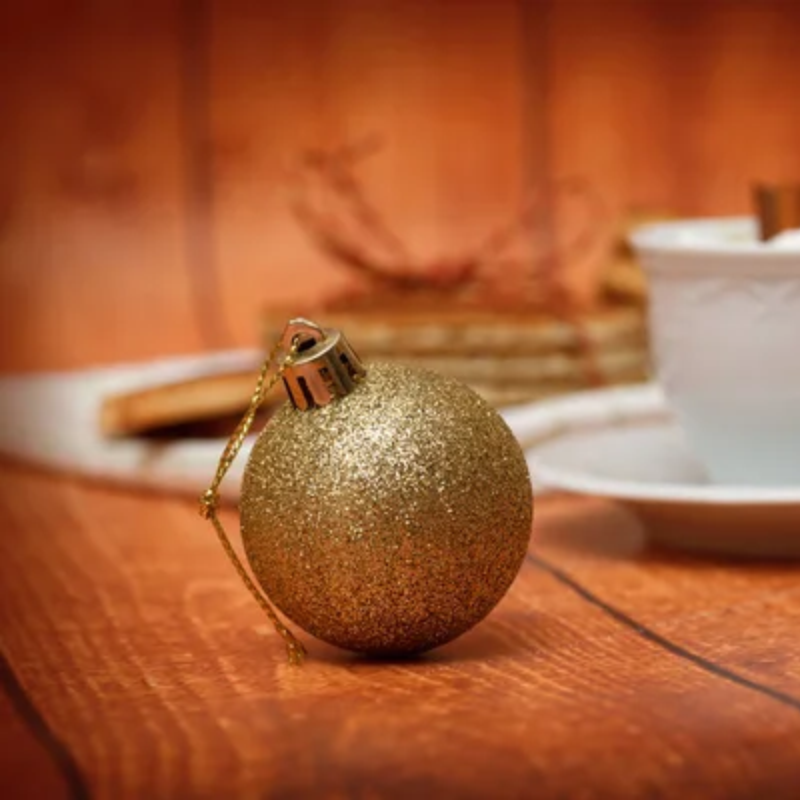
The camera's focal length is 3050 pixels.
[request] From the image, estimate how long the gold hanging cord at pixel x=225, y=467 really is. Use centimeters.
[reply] 6.9 cm.
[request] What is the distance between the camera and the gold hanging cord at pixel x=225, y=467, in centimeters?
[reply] 65.6 cm.
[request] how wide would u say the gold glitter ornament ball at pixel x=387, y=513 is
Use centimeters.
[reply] 6.1 cm.
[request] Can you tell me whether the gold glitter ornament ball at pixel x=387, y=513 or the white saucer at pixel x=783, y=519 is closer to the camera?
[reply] The gold glitter ornament ball.
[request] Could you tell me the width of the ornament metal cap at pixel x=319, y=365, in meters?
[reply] 0.015 m.
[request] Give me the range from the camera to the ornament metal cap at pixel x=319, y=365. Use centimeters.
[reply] 63.7 cm.
